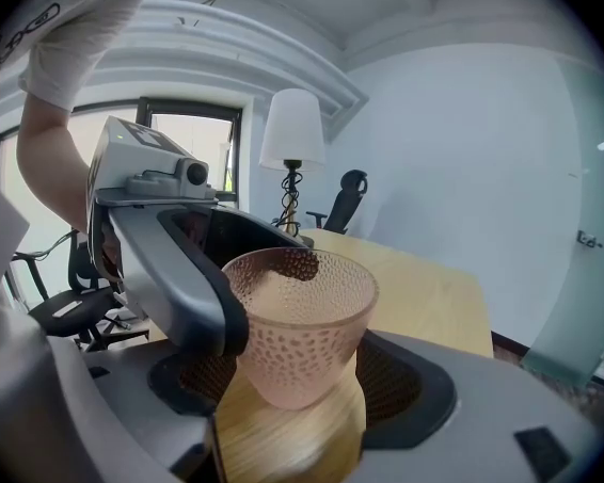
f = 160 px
How distant is the surface at (384, 260) from the surface at (308, 202) in m? A rough figure will do.
Answer:
1.51m.
How distant is the surface at (218, 113) from the surface at (222, 143) in m? A rough figure will do.
Answer:
0.30m.
How distant is the surface at (204, 125) from the surface at (412, 148) in m? A rough figure will do.
Answer:
1.85m.
Check whether the distance from the camera to the surface at (308, 202) is below 2.9m. Yes or no?
Answer:
Yes.
Tell me the distance from the camera to the surface at (414, 303). Answer in m. A rough figure will do.
Answer:
0.21m.
How far from the camera would you say the surface at (218, 113) is in m? A rough figure will do.
Answer:
1.14m.
Judge whether the surface at (412, 148) lies more than 0.63m away from the camera. Yes or no?
Answer:
Yes.
Is the surface at (222, 143) farther from the camera than the surface at (384, 260), or is it the other way around?
Answer:
The surface at (222, 143).
